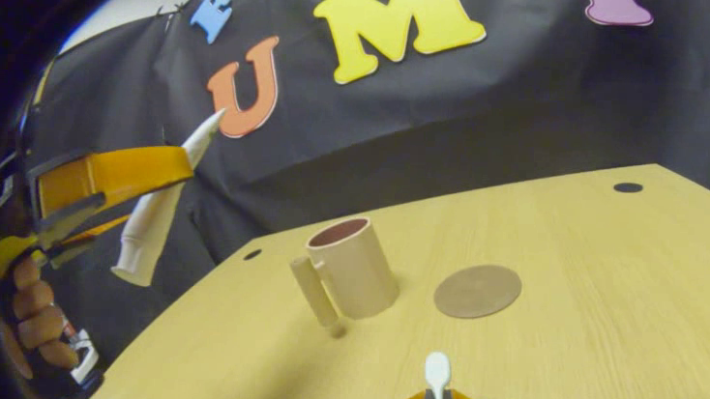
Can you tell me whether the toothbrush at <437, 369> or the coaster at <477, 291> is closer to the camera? It looks like the toothbrush is nearer.
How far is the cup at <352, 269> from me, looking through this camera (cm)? Around 30.2 cm.
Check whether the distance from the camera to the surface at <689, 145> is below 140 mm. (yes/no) No
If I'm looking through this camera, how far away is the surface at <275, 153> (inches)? 32.4 in.
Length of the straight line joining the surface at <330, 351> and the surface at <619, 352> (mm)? approx 262 mm
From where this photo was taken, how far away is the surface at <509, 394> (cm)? Looks like 14.8 cm.
